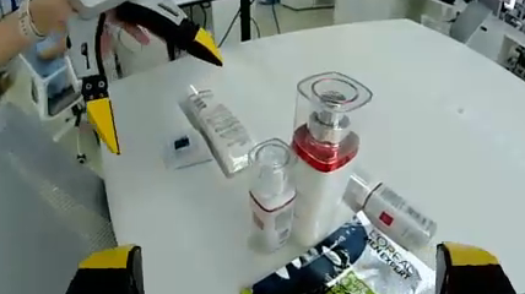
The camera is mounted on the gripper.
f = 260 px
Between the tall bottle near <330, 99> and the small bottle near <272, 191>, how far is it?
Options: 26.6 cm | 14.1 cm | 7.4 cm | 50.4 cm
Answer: 7.4 cm
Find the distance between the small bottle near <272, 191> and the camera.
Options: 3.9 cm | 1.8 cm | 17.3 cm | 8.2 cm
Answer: 17.3 cm
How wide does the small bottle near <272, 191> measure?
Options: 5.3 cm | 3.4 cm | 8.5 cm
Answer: 3.4 cm
